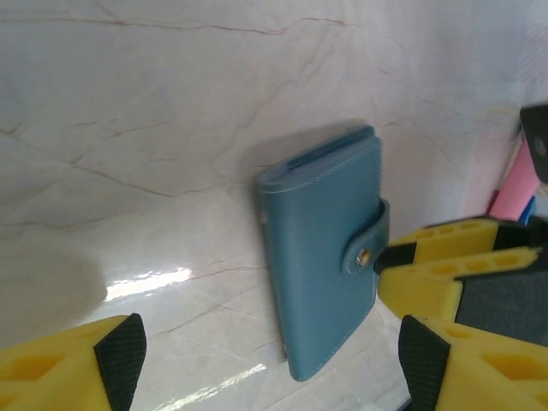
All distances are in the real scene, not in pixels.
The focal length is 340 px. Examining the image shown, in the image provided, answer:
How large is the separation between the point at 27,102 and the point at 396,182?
0.189 metres

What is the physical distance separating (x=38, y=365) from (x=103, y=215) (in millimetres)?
41

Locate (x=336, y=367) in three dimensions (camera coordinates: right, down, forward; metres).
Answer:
(0.042, 0.101, 0.209)

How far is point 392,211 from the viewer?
0.698 ft

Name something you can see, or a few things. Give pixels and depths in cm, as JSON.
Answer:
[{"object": "wallet", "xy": [330, 257], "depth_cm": 15.0}, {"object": "pink card", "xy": [514, 184], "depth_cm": 34.4}]

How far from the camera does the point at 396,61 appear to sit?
0.180 m

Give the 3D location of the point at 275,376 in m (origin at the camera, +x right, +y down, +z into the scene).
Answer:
(0.003, 0.086, 0.169)

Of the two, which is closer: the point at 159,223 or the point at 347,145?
the point at 159,223

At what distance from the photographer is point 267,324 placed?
156 mm

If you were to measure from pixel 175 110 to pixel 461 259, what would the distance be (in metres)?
0.134

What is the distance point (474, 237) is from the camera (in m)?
0.175

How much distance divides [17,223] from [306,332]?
118 mm

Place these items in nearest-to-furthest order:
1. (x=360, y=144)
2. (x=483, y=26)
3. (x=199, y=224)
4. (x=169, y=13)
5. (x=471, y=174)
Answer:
(x=169, y=13) → (x=199, y=224) → (x=360, y=144) → (x=483, y=26) → (x=471, y=174)

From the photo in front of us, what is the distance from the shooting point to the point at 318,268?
14.5 cm

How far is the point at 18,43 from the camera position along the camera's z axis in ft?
0.250

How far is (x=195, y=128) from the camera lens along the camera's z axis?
110 mm

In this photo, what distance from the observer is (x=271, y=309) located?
0.156m

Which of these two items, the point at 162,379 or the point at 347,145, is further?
the point at 347,145
